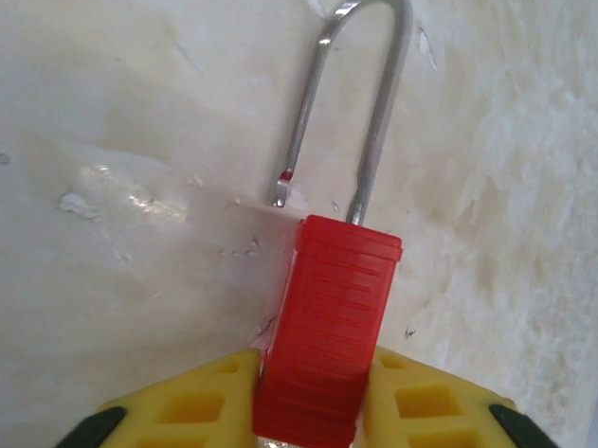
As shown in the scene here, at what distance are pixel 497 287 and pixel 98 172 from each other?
19.9 centimetres

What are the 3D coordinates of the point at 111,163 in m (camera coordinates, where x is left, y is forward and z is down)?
(0.039, 0.077, -0.013)

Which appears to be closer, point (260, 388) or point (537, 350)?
point (260, 388)

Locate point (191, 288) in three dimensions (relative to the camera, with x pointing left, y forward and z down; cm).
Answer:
(2.6, 9.2, 1.6)

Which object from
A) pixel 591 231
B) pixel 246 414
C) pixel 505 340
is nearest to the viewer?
pixel 246 414

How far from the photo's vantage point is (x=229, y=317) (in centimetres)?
10.0

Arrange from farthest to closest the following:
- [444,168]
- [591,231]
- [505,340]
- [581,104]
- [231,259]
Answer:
[591,231]
[581,104]
[505,340]
[444,168]
[231,259]

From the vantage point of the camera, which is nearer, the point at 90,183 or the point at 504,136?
the point at 90,183

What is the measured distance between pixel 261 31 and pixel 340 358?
0.265ft

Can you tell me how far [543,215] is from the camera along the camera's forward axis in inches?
8.97

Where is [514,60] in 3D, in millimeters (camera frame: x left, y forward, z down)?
(-103, 177, -79)

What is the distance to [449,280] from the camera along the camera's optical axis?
0.551 feet

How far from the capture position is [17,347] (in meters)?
0.071

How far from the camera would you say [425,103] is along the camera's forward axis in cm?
13.9

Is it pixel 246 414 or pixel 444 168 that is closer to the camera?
pixel 246 414

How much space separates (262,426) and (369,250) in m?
0.044

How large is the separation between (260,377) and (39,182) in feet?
0.198

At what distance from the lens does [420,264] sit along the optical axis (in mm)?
152

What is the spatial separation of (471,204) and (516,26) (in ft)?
0.287

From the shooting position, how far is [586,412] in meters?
0.371

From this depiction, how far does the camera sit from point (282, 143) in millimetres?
102

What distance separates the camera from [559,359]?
0.291 m

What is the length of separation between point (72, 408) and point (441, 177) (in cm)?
14.2
